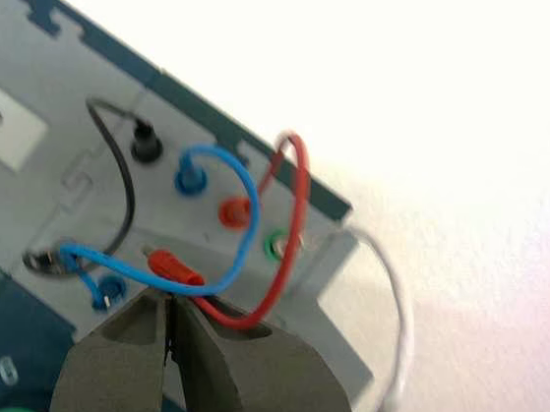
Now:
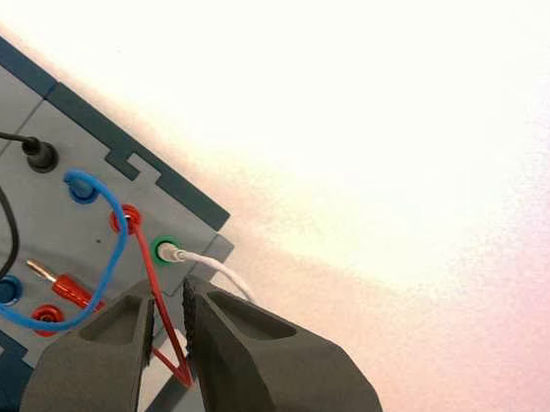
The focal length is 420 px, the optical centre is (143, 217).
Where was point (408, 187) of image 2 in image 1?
[548, 179]
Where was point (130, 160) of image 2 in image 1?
[238, 149]
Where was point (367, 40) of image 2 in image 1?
[488, 16]
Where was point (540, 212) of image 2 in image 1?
out of view
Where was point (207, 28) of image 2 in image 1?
[301, 16]
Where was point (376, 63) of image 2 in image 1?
[500, 40]
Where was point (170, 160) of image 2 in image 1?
hidden
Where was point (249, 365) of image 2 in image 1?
on the gripper
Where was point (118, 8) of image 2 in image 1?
[207, 3]
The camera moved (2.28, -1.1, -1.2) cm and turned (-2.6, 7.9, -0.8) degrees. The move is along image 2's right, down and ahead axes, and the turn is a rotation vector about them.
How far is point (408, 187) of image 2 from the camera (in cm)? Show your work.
Same point in image 1: (548, 179)
Lens distortion: small
Corrected for the turn = (548, 179) rotated by (2.6, -7.9, 0.8) degrees = (451, 170)
Shift in x = 451 − 408 = 43 px
Pixels from centre = 451 − 143 = 308 px
Depth = (focal length × move right − pixels from centre × move ahead) / shift = (420 × 2.28 − 308 × (-1.2)) / 43 = (957.6 − (-369.6)) / 43 = 1327.2 / 43 = 30.9 cm
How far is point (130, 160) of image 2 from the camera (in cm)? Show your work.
Same point in image 1: (238, 149)
Lens distortion: small
Corrected for the turn = (238, 149) rotated by (2.6, -7.9, 0.8) degrees = (180, 132)
Shift in x = 180 − 130 = 50 px
Pixels from centre = 180 − 143 = 37 px
Depth = (focal length × move right − pixels from centre × move ahead) / shift = (420 × 2.28 − 37 × (-1.2)) / 50 = (957.6 − (-44.4)) / 50 = 1002 / 50 = 20.0 cm
